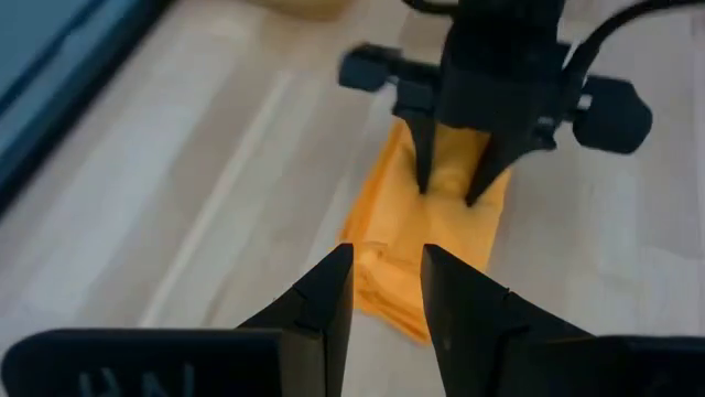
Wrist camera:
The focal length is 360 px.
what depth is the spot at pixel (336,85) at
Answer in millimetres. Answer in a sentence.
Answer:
The camera sees the spot at pixel (336,85) at a depth of 333mm.
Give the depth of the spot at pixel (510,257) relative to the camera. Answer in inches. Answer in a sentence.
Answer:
The spot at pixel (510,257) is at a depth of 11in.
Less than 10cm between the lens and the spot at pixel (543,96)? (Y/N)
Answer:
N
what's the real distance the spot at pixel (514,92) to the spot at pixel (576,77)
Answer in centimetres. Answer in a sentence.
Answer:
The Euclidean distance from the spot at pixel (514,92) to the spot at pixel (576,77) measures 4cm.
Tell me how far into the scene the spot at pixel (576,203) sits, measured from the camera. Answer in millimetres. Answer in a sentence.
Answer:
The spot at pixel (576,203) has a depth from the camera of 286mm.
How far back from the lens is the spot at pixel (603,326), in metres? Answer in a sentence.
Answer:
The spot at pixel (603,326) appears at a camera distance of 0.25m.
